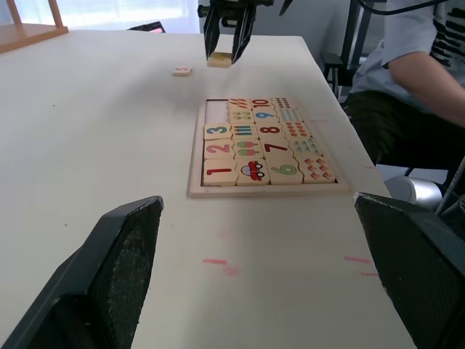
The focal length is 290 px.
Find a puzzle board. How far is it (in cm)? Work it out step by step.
Position in the image: (257, 148)
Edge pixels: (192, 148), (324, 145)
Span in pixels = √((324 - 192)² + (148 - 145)²) = 132 px
Real span ≈ 13.3 cm
Depth = focal length · real span / span in pixels = 290 · 13.3 / 132 = 29.2 cm
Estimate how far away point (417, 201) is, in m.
0.417
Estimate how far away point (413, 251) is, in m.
0.071
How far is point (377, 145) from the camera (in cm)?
84.4
